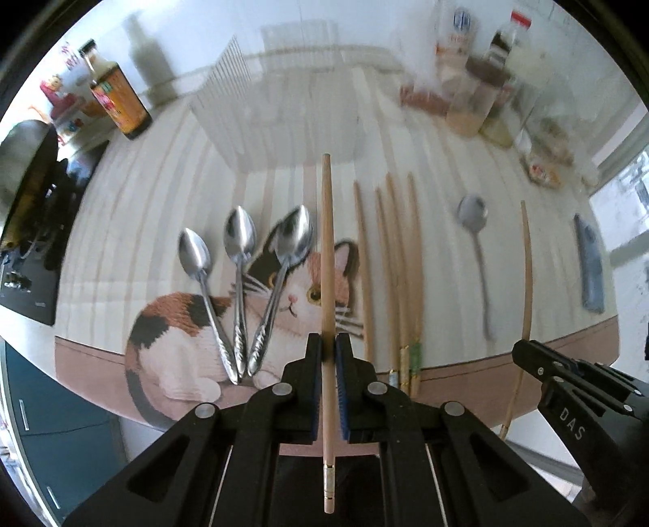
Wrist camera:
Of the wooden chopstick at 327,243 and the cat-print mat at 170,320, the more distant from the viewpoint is the cat-print mat.
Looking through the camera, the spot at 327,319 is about 12.1cm away.
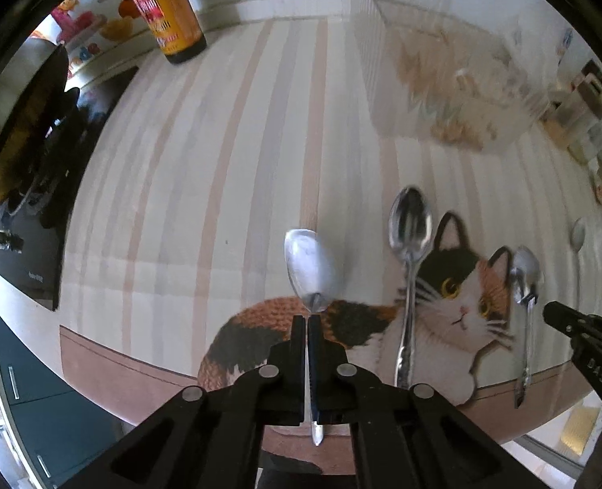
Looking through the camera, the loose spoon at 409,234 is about 15.9cm away.
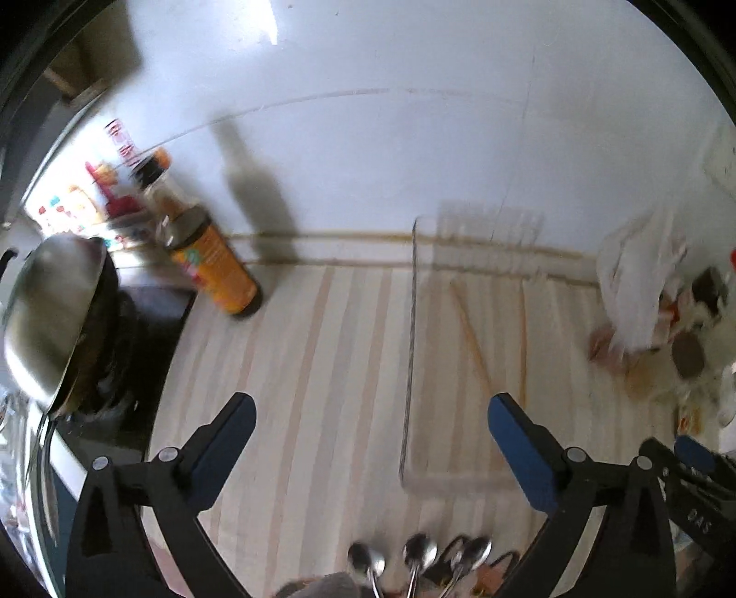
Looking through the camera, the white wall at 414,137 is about 21.7cm away.
